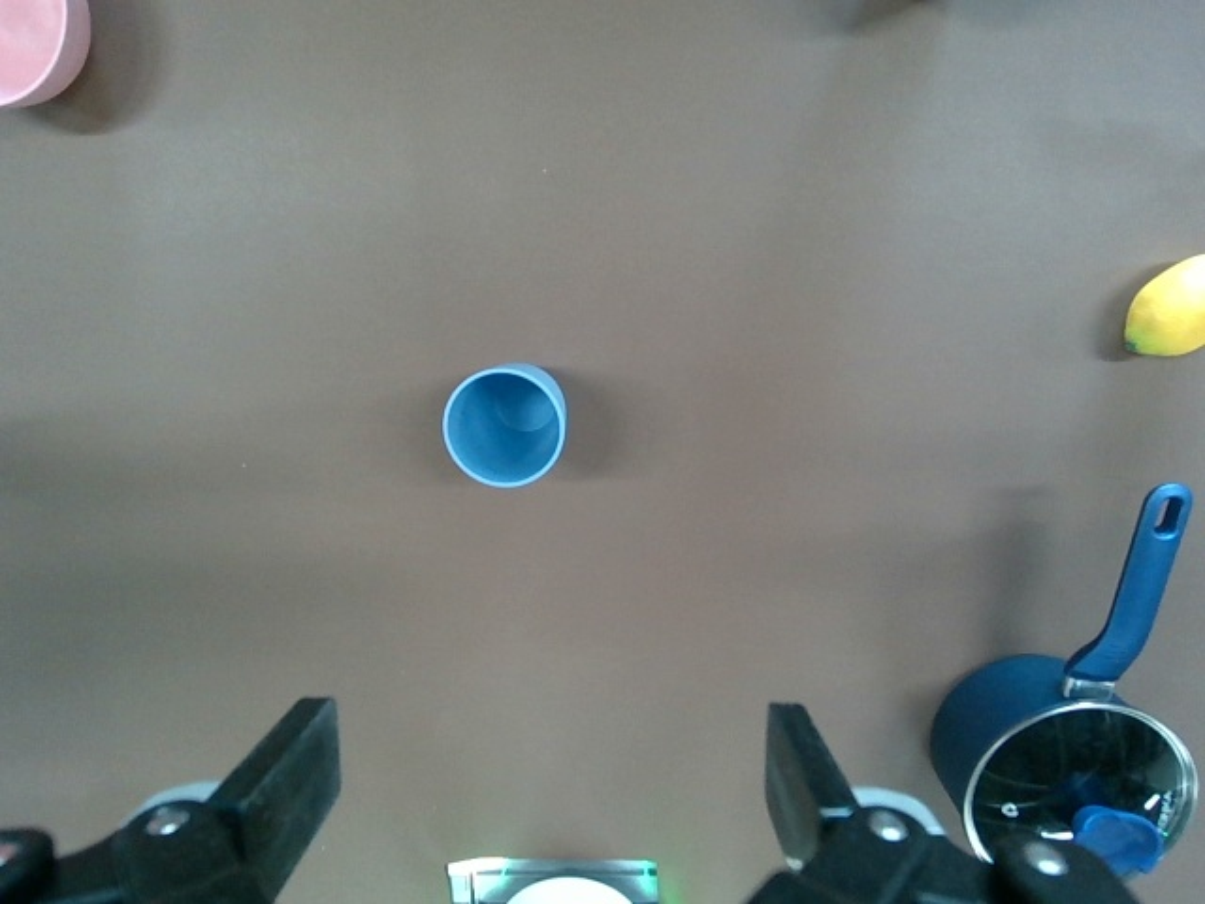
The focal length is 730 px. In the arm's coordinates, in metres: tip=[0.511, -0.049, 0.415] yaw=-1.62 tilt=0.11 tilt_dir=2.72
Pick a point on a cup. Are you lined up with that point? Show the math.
Cup: at (503, 415)
Going straight down, the gripper lands at: (609, 415)
Offset right in the picture: about -0.083 m
Offset up in the picture: about 0.001 m
Picture right, in the arm's axes = (cos(yaw), sin(yaw)) = (cos(-1.62), sin(-1.62)) = (-0.049, -0.999)
Picture up, in the arm's axes = (-sin(yaw), cos(yaw)) = (0.999, -0.049)
Move = offset right * picture right + offset up * picture up = -0.083 * (-0.049, -0.999) + 0.001 * (0.999, -0.049) = (0.005, 0.083) m
Target = tip + move = (0.511, -0.049) + (0.005, 0.083) = (0.516, 0.034) m
Length of the move = sqrt(0.005^2 + 0.083^2) = 0.083 m
Lined up (within 0.02 m)? 0.083 >= 0.02, so no
